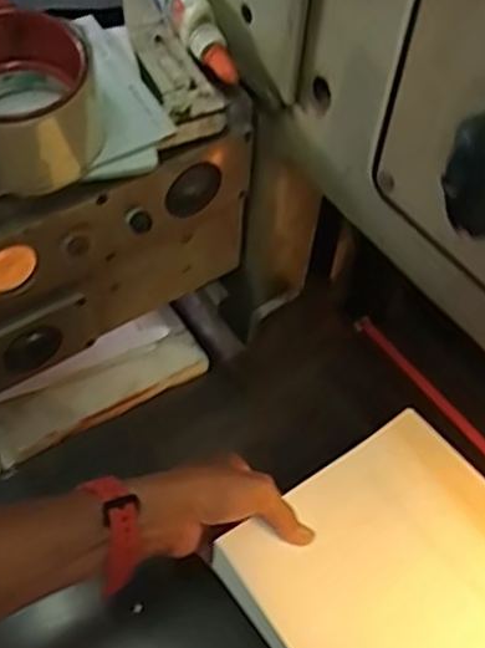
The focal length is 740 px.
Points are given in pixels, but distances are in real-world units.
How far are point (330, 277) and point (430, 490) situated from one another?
237 mm

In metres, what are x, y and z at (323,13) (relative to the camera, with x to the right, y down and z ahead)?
(0.044, -0.168, 0.412)

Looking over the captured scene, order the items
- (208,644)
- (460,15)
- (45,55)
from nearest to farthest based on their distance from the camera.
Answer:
(460,15) < (45,55) < (208,644)

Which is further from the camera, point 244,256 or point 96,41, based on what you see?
point 244,256

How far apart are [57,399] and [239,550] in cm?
22.2

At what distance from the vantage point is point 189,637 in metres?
0.532

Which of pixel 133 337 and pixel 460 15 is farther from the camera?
pixel 133 337

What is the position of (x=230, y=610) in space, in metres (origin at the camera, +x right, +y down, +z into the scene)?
(-0.009, 0.214, 0.540)

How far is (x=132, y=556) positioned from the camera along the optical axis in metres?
0.467

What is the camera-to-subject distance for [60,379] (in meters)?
0.651

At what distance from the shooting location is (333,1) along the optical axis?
1.317 ft

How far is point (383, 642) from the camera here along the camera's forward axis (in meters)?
0.546

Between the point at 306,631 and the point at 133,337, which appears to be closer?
the point at 306,631

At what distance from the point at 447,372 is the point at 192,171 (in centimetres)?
43.6

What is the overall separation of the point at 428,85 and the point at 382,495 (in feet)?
1.342

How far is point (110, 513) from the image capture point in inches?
17.69

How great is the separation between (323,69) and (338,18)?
3.1cm

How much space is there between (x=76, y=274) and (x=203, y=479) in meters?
0.161

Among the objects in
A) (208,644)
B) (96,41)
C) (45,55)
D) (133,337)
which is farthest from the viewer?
(133,337)

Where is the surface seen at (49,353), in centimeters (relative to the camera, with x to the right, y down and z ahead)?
(-14.3, 2.2, 53.9)

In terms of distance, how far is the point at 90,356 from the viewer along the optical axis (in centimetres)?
65.5

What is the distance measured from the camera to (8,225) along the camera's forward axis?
0.436 m

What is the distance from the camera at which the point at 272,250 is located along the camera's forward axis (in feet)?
1.929
